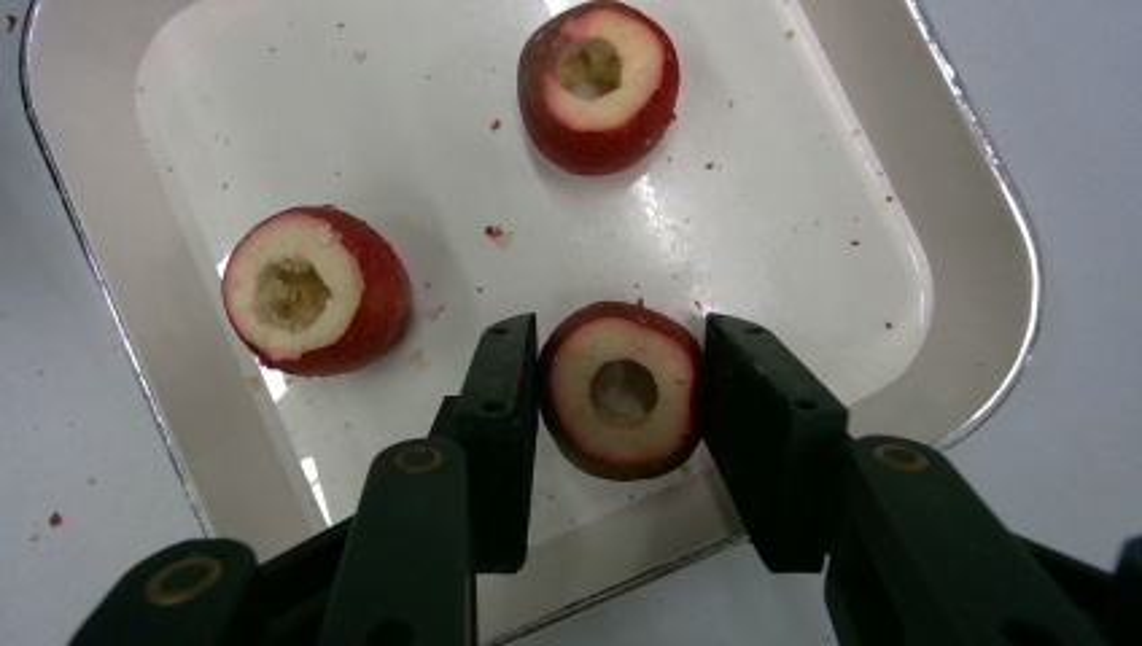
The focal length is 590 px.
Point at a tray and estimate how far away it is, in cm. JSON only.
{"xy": [814, 216], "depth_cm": 11.3}
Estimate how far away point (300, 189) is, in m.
0.121
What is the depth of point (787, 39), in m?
0.114
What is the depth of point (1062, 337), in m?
0.112
